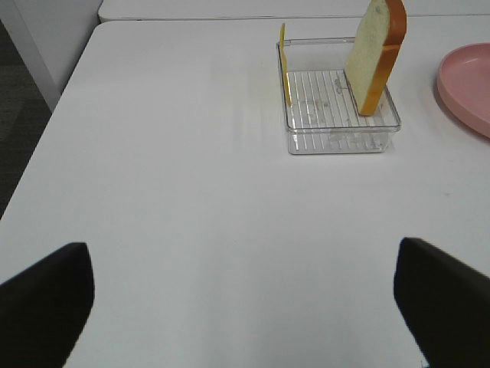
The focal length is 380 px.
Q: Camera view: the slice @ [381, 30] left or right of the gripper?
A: The answer is right.
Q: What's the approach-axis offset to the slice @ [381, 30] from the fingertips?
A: Something like 37 cm.
